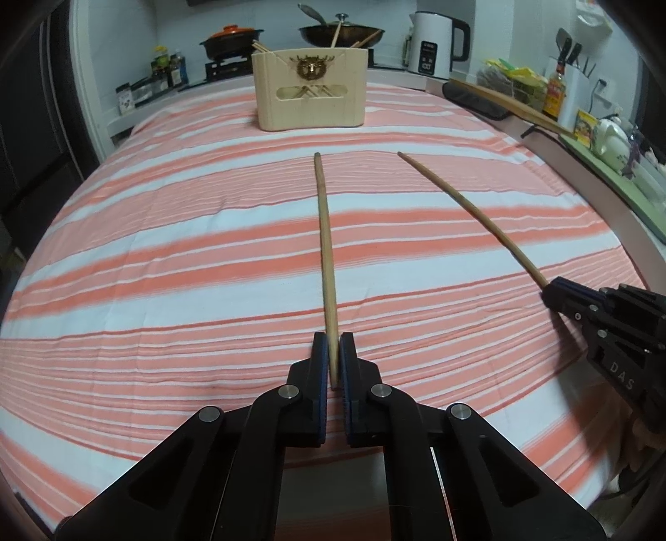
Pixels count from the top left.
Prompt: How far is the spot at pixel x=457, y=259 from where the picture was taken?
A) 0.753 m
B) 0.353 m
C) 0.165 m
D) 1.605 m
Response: C) 0.165 m

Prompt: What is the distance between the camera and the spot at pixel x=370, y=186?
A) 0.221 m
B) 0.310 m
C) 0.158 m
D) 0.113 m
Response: A) 0.221 m

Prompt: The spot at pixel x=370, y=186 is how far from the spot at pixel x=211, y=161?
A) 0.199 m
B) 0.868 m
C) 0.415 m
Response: A) 0.199 m

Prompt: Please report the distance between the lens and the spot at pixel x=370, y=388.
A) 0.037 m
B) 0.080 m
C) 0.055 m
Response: B) 0.080 m

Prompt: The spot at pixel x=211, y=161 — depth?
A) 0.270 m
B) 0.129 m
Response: A) 0.270 m

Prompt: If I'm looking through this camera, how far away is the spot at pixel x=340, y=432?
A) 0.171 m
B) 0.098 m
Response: B) 0.098 m

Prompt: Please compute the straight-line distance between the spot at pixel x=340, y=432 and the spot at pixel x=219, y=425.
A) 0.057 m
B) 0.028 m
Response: A) 0.057 m

